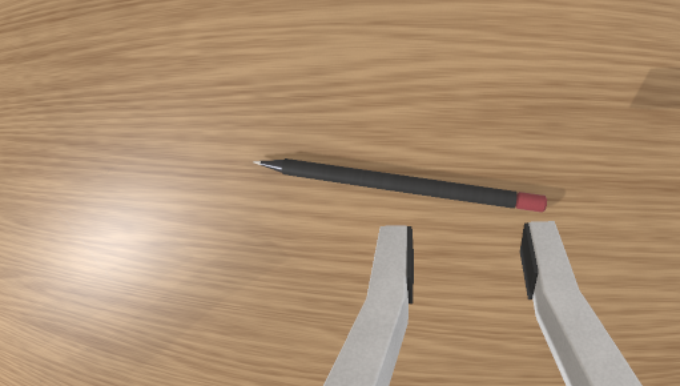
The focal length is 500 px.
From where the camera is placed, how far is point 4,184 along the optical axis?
0.928 ft

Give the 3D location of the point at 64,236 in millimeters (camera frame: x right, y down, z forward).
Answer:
(-170, 27, 276)

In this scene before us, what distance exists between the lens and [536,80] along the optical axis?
0.585 feet

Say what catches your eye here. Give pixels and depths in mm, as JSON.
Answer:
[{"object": "pen", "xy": [409, 184], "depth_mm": 198}]

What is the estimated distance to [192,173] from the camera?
234mm

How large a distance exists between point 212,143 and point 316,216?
0.059 metres

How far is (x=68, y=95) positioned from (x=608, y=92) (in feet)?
0.870

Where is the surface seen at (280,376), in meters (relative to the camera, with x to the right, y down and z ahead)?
(-0.034, 0.098, 0.257)

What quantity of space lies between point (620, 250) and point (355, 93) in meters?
0.131

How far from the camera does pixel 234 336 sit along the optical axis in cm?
25.7

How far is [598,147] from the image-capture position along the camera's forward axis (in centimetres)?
17.8

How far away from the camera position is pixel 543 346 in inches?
8.28

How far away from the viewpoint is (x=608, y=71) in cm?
16.9

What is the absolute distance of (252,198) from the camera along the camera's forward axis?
0.750 ft
